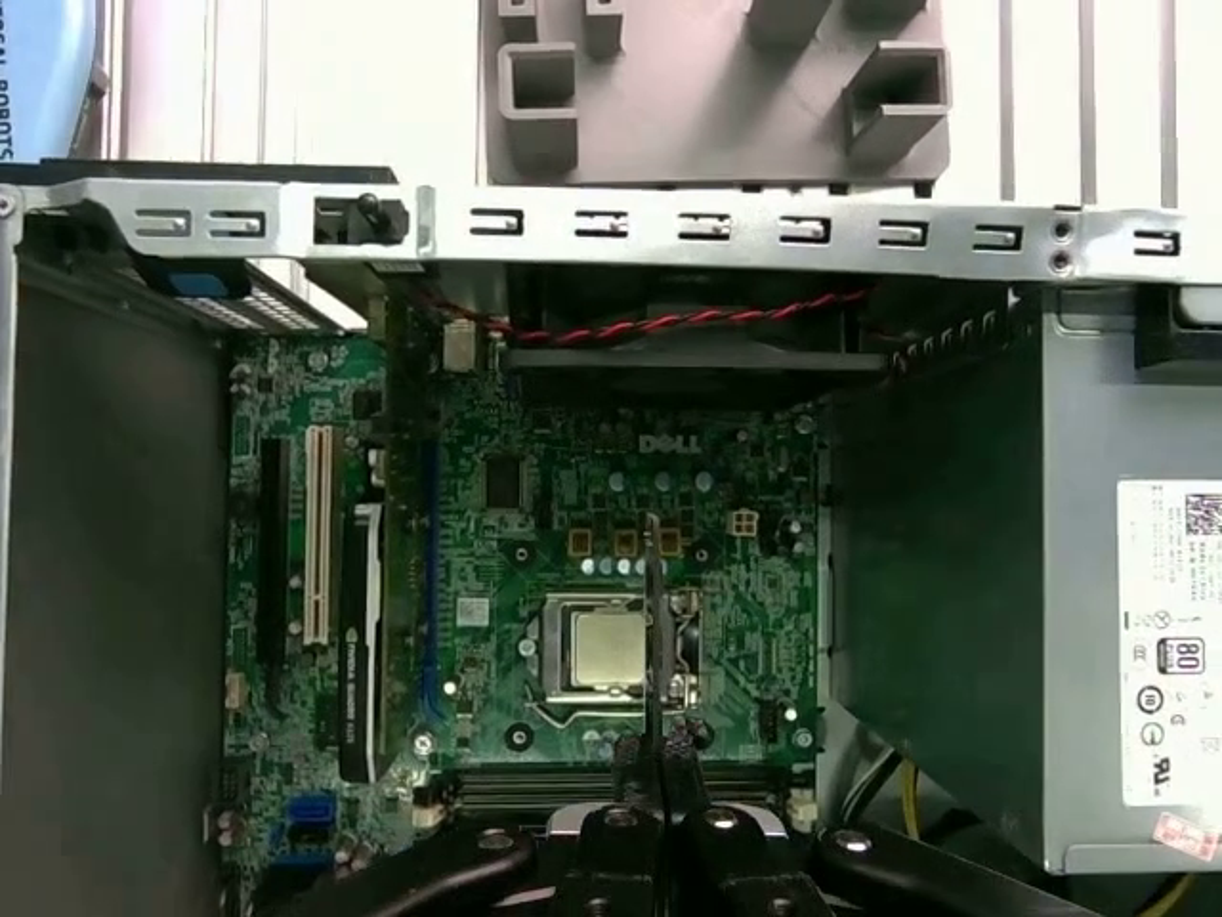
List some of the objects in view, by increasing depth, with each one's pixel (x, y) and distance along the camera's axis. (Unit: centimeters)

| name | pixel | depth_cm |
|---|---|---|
| gray plastic fixture | [537, 111] | 29.1 |
| green motherboard | [434, 570] | 30.5 |
| gray plastic fixture | [900, 94] | 31.8 |

